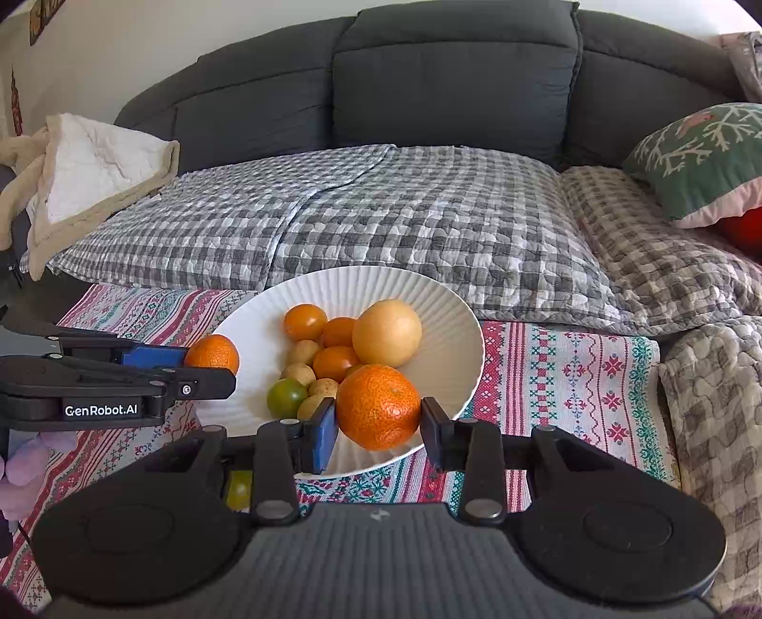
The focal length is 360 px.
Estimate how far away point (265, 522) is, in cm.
5.3
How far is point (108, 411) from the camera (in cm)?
9.9
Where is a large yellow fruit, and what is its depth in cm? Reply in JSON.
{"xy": [387, 332], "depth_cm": 23.3}
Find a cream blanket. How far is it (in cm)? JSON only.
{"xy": [115, 170], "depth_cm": 90.3}
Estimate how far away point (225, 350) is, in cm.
20.4
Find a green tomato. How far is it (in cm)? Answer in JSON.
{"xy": [286, 394], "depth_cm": 21.6}
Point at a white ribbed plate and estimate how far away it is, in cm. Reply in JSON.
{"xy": [446, 366], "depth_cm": 23.2}
